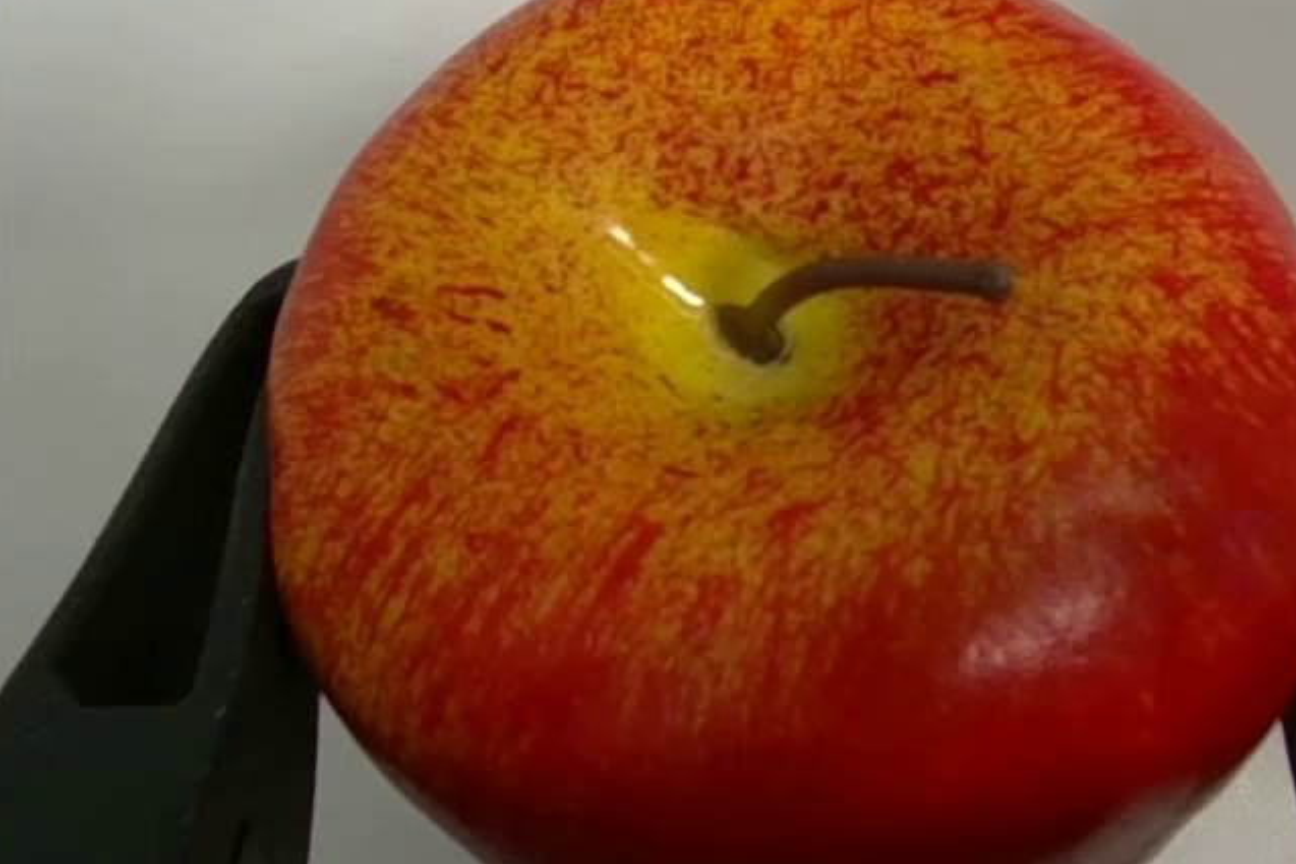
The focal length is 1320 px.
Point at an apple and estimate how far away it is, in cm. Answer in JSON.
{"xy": [959, 541], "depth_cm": 6.9}
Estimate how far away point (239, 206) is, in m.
0.18
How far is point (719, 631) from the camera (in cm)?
6.8
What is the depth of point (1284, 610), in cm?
7.4
